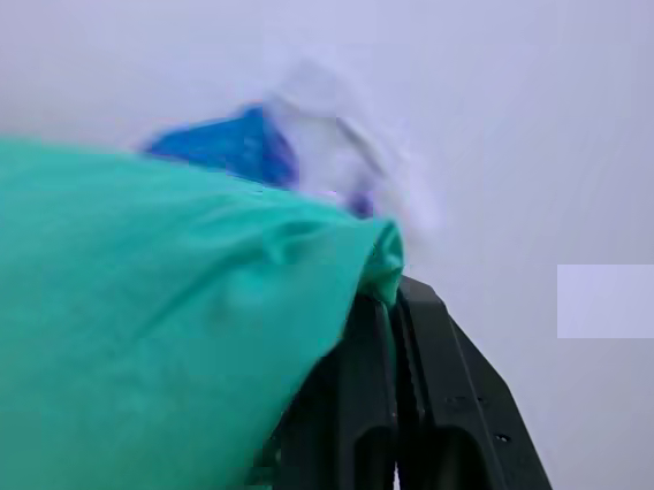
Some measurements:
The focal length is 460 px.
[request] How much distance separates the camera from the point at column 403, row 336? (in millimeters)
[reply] about 72 millimeters
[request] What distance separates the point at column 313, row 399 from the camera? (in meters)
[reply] about 0.065 meters
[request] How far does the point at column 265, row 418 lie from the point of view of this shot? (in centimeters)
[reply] about 6.9 centimeters
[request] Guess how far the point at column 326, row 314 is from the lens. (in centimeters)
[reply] about 7.3 centimeters
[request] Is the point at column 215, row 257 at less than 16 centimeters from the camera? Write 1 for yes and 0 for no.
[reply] 1
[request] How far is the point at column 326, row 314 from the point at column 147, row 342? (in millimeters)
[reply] about 41 millimeters
